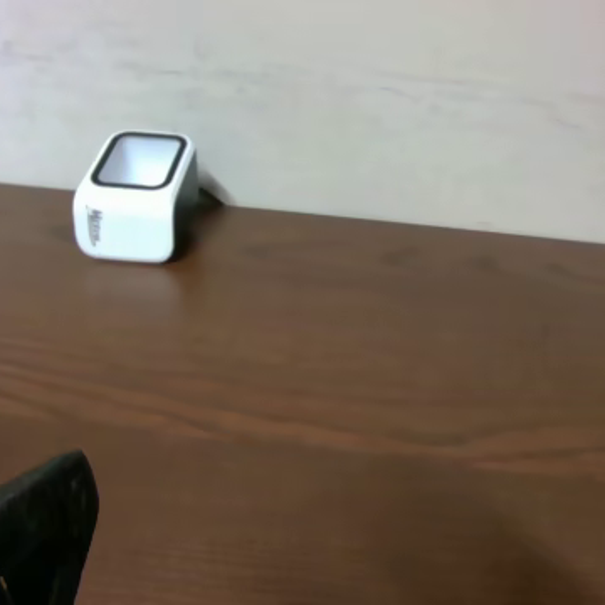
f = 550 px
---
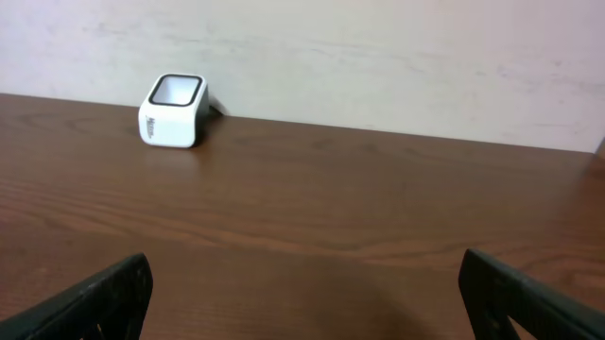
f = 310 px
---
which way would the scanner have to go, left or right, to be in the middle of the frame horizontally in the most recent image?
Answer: right
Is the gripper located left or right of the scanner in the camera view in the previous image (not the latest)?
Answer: right
